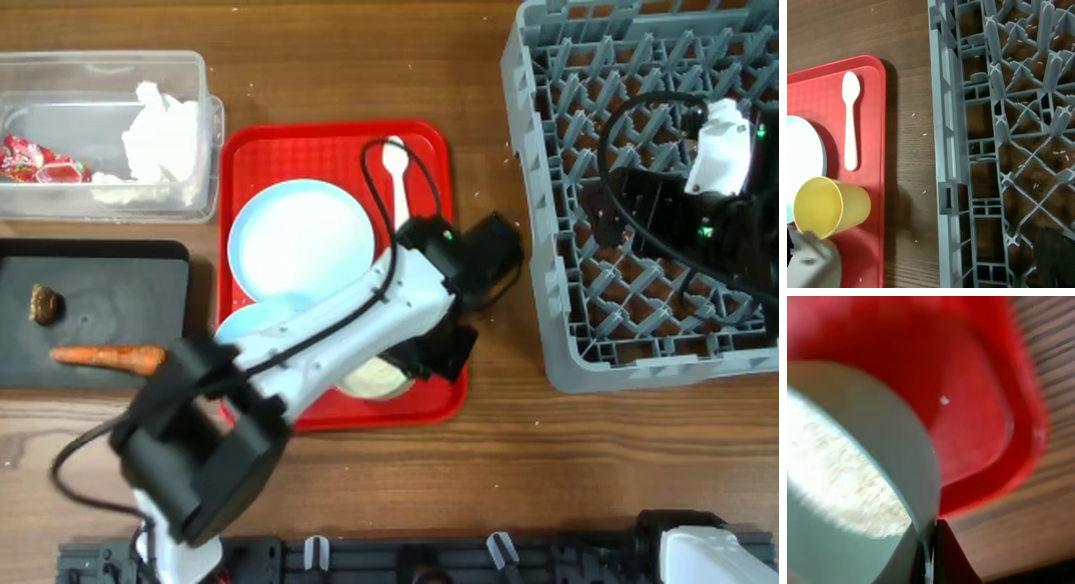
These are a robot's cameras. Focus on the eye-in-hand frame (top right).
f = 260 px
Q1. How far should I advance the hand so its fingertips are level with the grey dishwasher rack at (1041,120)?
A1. about 20.6 cm

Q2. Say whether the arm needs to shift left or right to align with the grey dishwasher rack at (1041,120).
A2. right

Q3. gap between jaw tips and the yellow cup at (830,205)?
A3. about 28.5 cm

